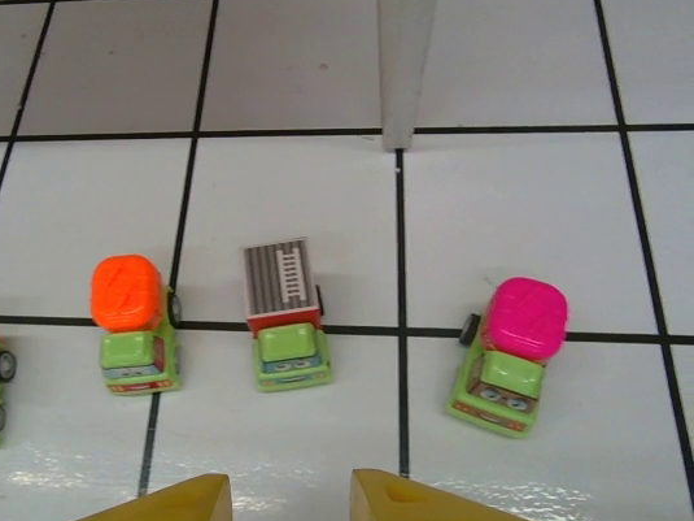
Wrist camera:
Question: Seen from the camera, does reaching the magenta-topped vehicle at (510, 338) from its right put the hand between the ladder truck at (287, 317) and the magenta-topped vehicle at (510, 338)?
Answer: no

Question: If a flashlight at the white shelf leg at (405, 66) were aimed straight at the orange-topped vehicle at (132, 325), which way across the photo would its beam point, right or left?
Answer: left

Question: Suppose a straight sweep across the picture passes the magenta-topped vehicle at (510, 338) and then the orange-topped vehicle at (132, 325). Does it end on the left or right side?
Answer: left

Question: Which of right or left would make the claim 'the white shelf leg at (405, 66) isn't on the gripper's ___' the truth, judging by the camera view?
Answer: left

